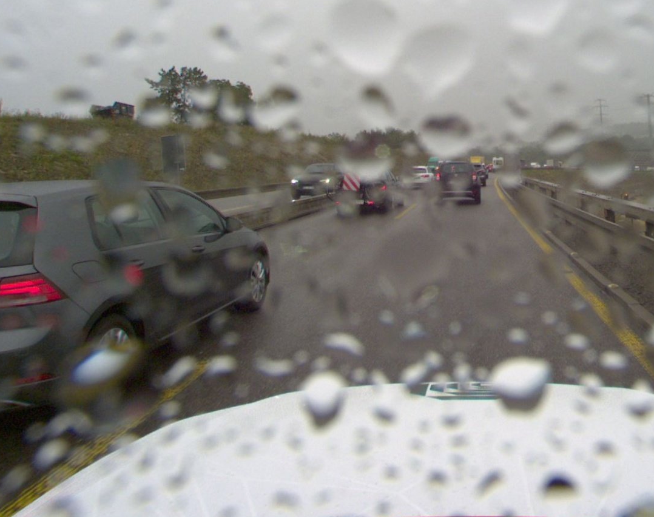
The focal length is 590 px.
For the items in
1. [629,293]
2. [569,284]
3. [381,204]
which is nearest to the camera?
[629,293]

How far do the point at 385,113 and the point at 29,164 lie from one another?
21971 mm

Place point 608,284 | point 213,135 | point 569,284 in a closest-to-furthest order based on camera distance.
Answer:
1. point 608,284
2. point 569,284
3. point 213,135

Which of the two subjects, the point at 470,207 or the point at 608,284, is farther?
the point at 470,207

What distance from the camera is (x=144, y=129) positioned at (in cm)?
5089

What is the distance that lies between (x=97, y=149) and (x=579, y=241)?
1411 inches

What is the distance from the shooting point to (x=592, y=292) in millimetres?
6521

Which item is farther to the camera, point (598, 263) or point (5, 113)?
point (5, 113)

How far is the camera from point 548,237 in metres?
11.0

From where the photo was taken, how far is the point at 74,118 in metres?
44.5

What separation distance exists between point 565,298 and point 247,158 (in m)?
54.8

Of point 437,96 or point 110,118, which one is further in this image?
point 110,118

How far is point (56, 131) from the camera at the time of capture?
40.1 meters

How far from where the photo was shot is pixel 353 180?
1729cm

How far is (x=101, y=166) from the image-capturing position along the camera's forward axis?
36993mm

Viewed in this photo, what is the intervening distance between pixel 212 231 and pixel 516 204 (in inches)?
638

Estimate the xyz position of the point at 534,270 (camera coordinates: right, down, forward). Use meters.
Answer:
(2.96, 0.22, 8.04)

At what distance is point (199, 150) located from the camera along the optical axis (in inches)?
2069

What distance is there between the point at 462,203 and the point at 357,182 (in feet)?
17.3

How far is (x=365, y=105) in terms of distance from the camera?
55.1 feet

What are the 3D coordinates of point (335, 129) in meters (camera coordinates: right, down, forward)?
(0.35, -3.64, 17.00)

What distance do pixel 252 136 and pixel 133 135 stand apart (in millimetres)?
25865

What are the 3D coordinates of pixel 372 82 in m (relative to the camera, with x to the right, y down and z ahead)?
(1.40, -4.99, 16.66)
